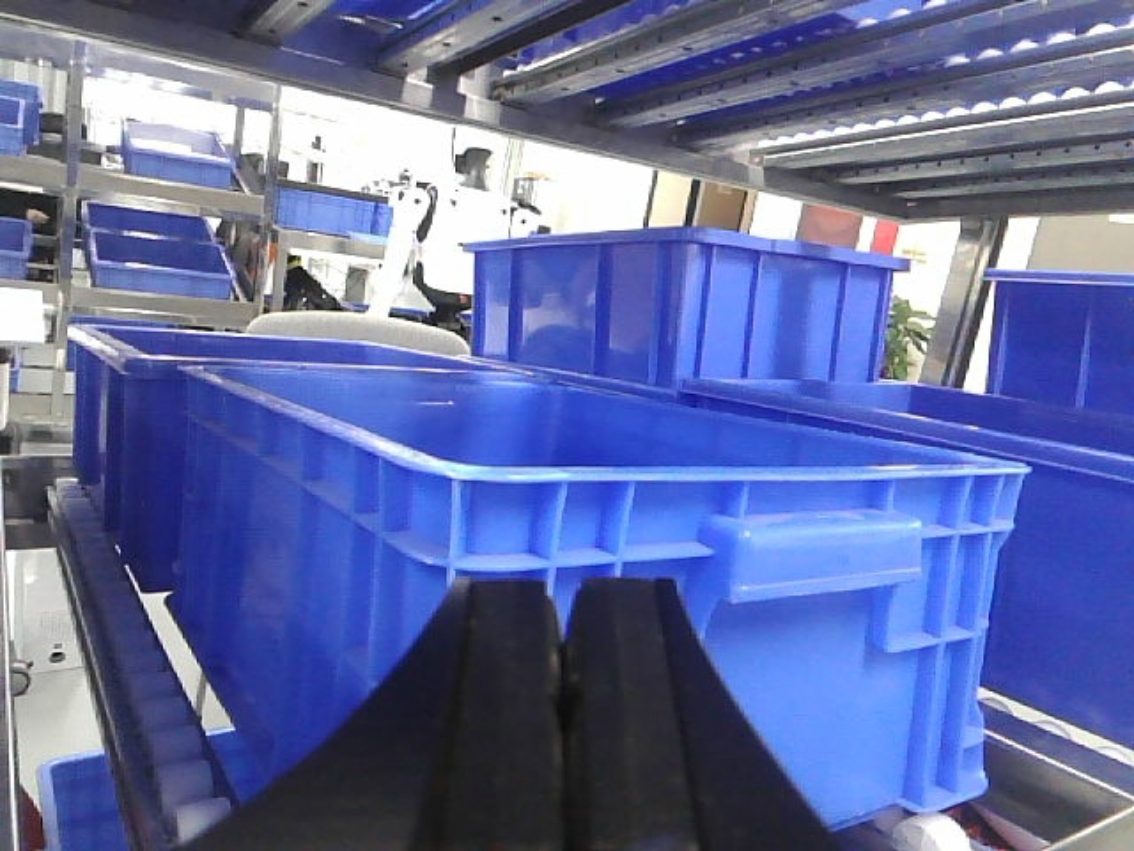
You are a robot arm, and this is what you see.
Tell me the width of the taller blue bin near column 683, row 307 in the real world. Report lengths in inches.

5.7 inches.

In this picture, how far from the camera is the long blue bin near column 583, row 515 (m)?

0.294 metres.

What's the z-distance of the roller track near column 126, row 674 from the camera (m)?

0.516 metres.

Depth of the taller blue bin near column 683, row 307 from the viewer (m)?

0.837 metres.

